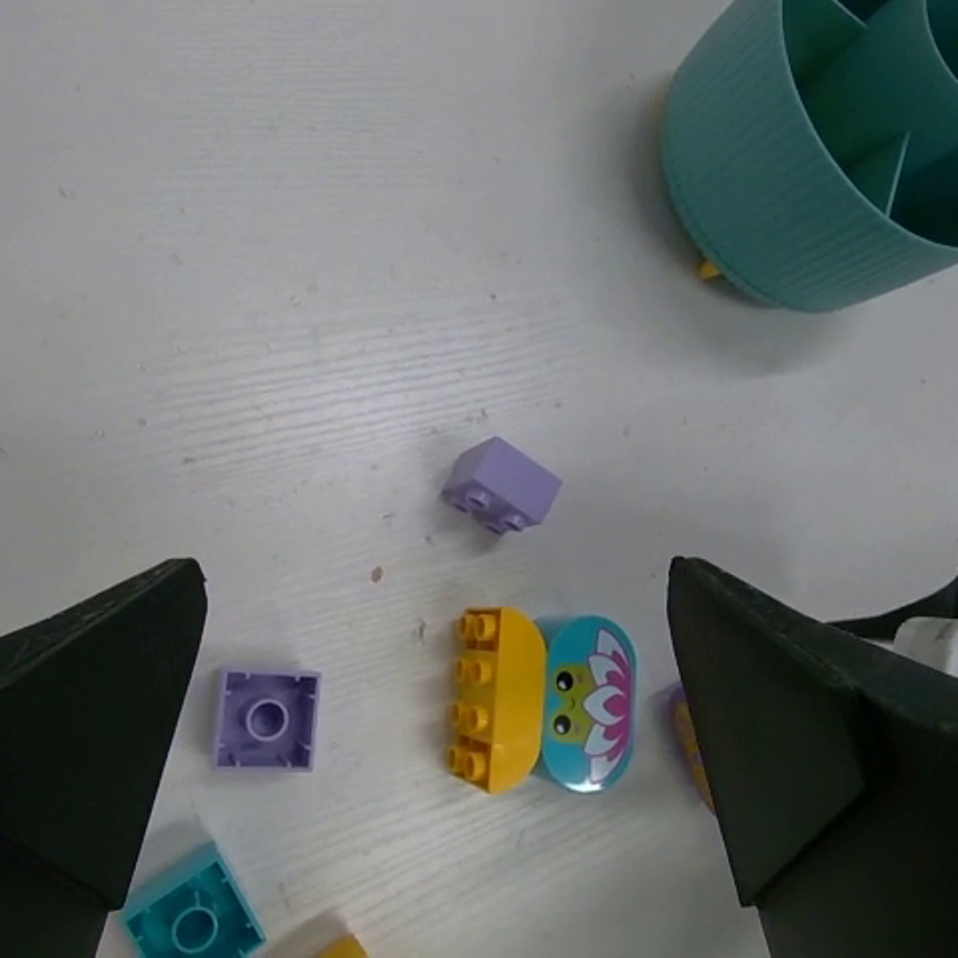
Query: If I drag the teal brick near (192, 921) straight toward the small lilac brick near (499, 485), which way does it move in the image, left or right?
[1] right
[2] left
Result: 1
Query: Which side of the yellow rounded brick near (493, 695) is the inner side, facing the teal brick near (192, 921), in the image, left or right?
[1] right
[2] left
Result: 2
Query: Compared with panning right, does panning the camera left carry less or more chance of the lilac square plate near (270, 715) blocking the middle of the view?
[1] less
[2] more
Result: 2
Query: After mirroring the image left-to-right, is the lilac square plate near (270, 715) on the left or right side?
[1] right
[2] left
Result: 1
